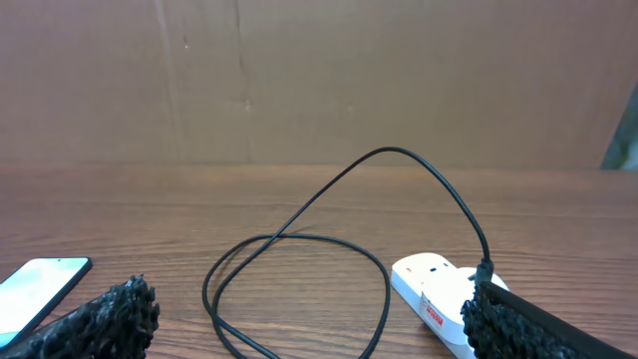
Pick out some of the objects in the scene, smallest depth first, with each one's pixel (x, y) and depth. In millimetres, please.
1. white power strip: [434, 287]; 274 mm
2. smartphone: [28, 295]; 328 mm

